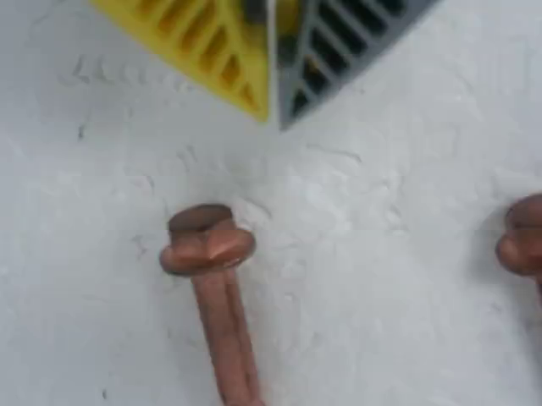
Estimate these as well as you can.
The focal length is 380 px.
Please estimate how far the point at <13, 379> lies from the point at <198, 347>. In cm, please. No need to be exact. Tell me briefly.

Best guess: 7 centimeters.

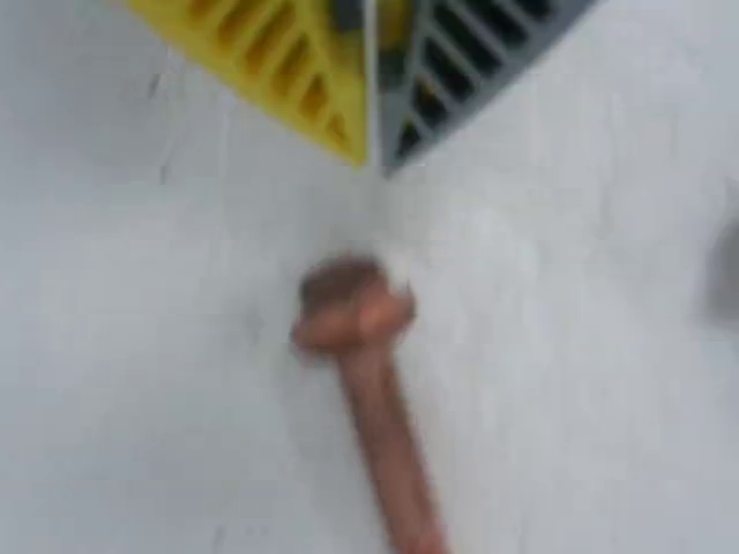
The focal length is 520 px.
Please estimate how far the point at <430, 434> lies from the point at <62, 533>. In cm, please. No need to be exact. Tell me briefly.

Best guess: 11 centimeters.

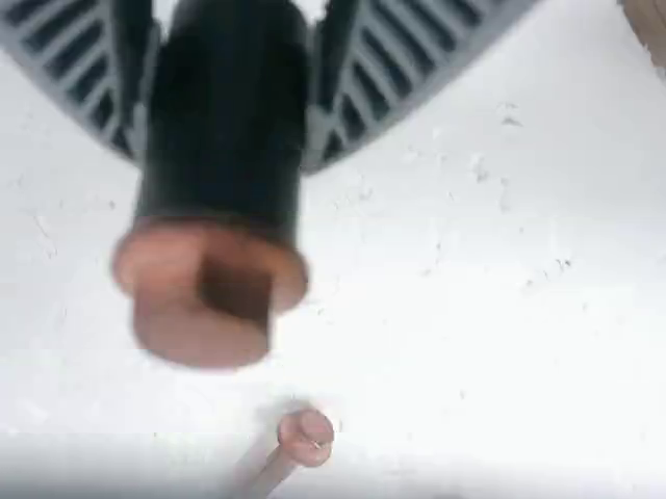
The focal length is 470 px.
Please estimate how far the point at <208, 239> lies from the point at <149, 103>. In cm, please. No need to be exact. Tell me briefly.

Best guess: 4 centimeters.

